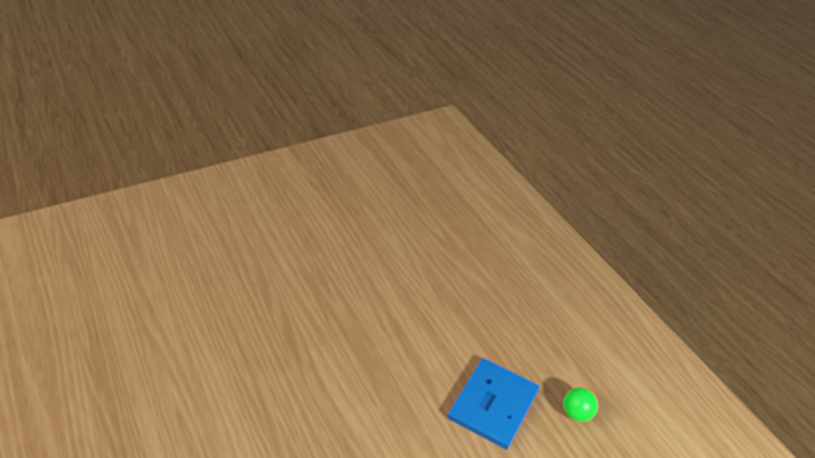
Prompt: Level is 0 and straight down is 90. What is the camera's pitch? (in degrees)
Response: 43 deg.

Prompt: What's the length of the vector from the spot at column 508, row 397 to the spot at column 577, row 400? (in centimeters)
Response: 9cm.

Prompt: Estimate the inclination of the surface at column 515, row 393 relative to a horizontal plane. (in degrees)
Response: 0 deg.

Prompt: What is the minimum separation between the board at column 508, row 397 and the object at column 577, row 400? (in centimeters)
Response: 4cm.

